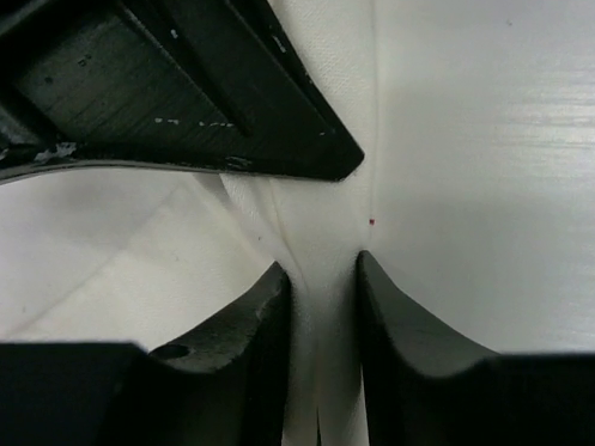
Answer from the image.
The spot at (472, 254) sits 14 centimetres from the camera.
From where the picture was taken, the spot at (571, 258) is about 12 centimetres away.
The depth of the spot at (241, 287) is 17 centimetres.
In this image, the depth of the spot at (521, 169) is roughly 13 centimetres.
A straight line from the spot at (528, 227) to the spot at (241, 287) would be 10 centimetres long.
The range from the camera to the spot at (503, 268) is 13 centimetres.
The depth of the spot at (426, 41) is 14 centimetres.
